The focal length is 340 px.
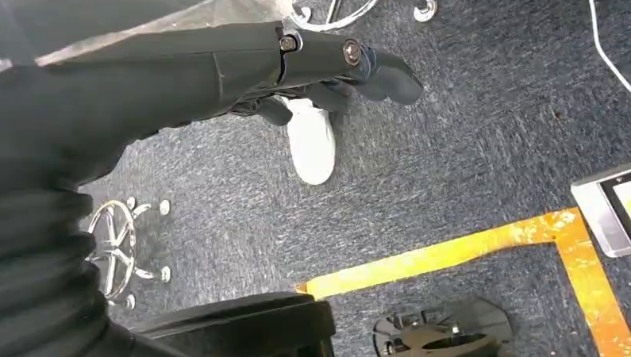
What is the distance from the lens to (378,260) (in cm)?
63.4

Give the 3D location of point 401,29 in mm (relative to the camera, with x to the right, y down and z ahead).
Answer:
(178, -309, 701)

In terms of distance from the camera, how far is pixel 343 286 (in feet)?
2.181

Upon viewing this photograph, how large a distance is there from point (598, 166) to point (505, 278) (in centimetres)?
21.0

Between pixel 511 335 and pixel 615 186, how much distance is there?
258 millimetres

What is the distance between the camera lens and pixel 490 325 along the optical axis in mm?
497

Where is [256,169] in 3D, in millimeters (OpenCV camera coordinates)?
(-147, -23, 862)

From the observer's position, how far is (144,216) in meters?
1.106

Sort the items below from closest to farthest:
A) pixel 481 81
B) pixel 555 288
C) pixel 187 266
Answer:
pixel 555 288, pixel 481 81, pixel 187 266

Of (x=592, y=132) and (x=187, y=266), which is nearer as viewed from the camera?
(x=592, y=132)

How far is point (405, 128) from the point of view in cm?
65.4

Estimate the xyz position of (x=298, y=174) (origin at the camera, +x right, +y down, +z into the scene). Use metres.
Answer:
(-0.037, -0.010, 0.769)

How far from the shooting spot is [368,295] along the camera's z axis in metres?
0.631

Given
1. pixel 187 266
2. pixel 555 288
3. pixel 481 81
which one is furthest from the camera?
pixel 187 266

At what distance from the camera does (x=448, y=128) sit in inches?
23.84

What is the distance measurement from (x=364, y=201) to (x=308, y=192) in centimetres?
14.1

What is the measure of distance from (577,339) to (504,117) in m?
0.346

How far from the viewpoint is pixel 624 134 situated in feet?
1.518

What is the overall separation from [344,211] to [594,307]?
16.65 inches

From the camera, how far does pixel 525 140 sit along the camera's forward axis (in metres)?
0.533

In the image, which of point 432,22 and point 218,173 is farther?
point 218,173

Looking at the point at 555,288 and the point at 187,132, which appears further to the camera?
the point at 187,132

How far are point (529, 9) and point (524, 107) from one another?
0.176 metres
